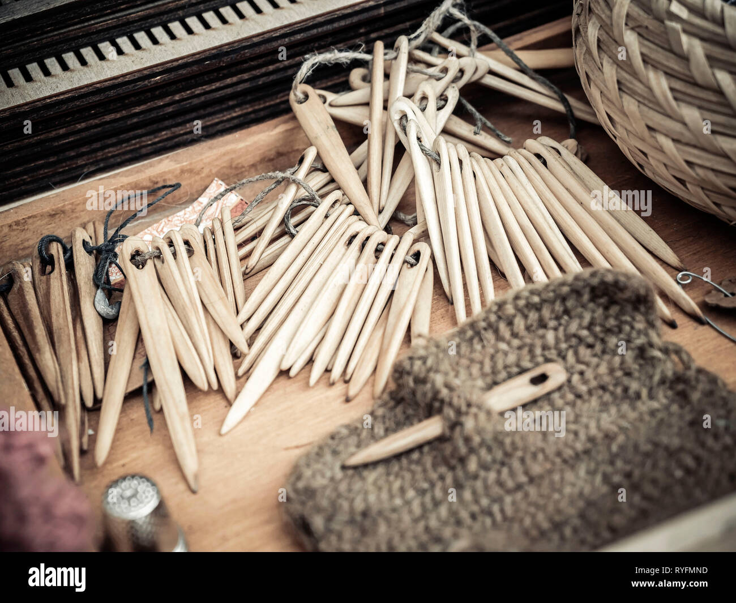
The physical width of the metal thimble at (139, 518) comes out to 0.02 metres.
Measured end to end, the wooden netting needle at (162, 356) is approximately 0.09 metres.
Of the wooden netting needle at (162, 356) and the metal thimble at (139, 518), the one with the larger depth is the wooden netting needle.
